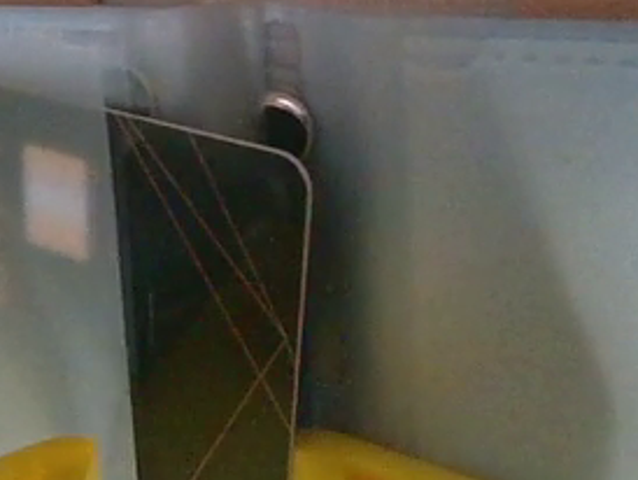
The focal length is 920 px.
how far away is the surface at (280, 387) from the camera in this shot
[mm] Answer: 84 millimeters.
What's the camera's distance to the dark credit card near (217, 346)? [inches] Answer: 3.4 inches.
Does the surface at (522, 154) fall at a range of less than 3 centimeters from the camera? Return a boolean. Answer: False
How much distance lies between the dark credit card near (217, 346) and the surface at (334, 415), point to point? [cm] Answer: 1.4 centimeters.
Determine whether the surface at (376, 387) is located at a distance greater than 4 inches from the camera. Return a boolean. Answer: False
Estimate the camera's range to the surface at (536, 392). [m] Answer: 0.078 meters.
